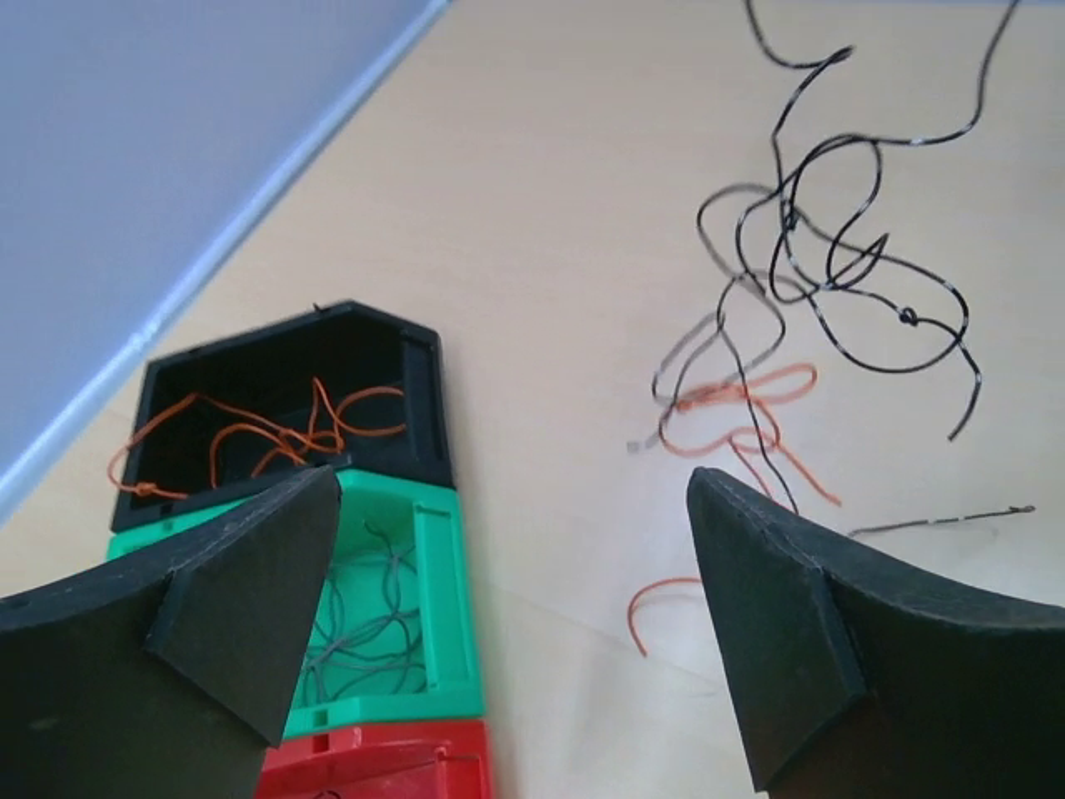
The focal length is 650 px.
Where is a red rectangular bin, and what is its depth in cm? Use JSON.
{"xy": [426, 758], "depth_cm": 28.8}
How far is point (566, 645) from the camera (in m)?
0.339
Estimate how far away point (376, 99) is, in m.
0.661
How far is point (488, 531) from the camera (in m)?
0.382
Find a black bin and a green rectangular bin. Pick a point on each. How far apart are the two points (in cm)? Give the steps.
Black bin: at (350, 345), depth ≈ 42.0 cm
Green rectangular bin: at (396, 573), depth ≈ 37.5 cm
Gap across the image ≈ 14.2 cm
Depth gap = 42.0 - 37.5 = 4.5 cm
Straight-line distance = √(gap across the image² + depth gap²) = √(14.2² + 4.5²) = 14.9 cm
